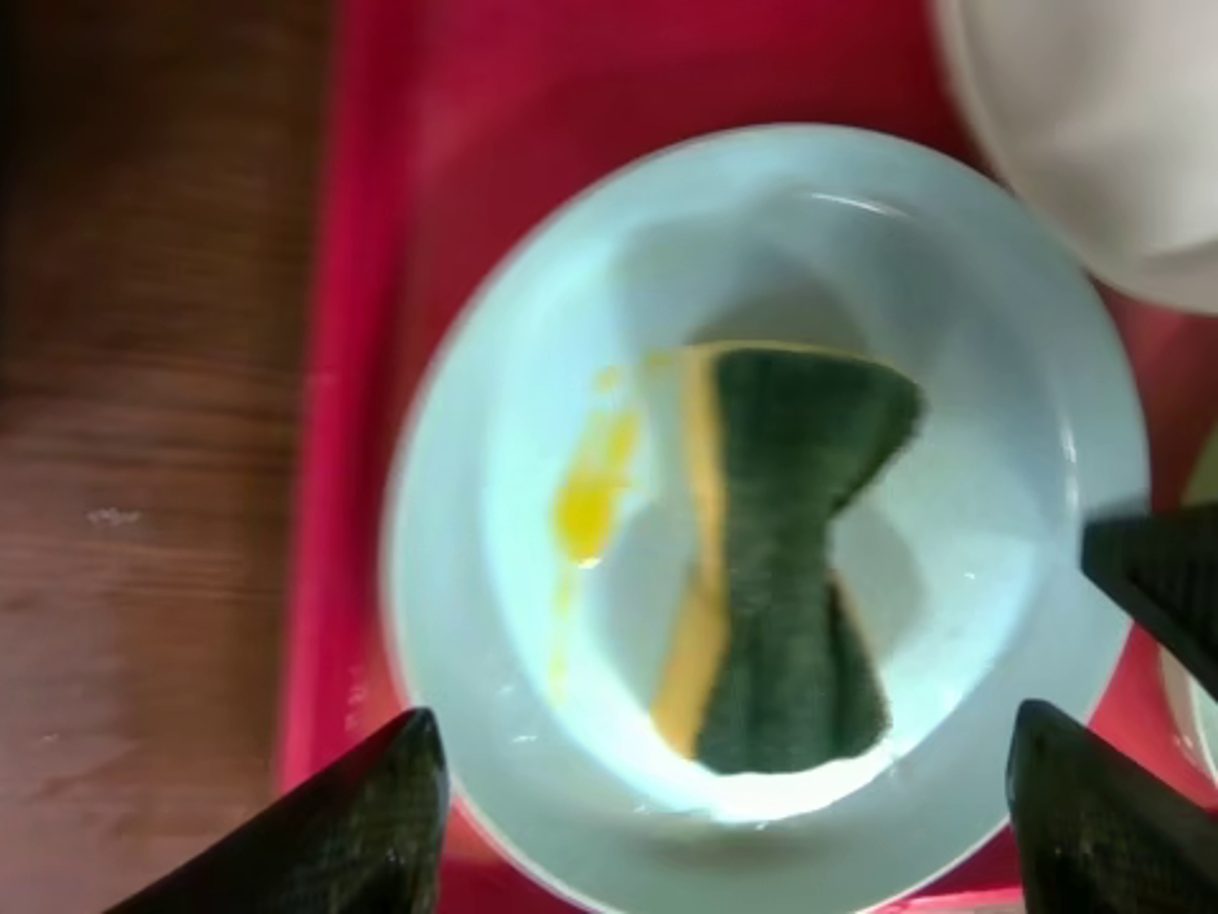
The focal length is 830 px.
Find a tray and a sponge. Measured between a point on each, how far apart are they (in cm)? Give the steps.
Tray: pixel (503, 100), depth ~ 17.5 cm
Sponge: pixel (800, 415), depth ~ 17.9 cm
Offset in the image plane ~ 9.2 cm
Depth offset = 17.9 - 17.5 = 0.4 cm
Distance = sqrt(offset in the image plane**2 + depth offset**2) = sqrt(9.2**2 + 0.4**2) = 9.2 cm
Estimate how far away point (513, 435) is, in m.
0.18
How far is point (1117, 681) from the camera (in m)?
0.25
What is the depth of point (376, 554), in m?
0.18
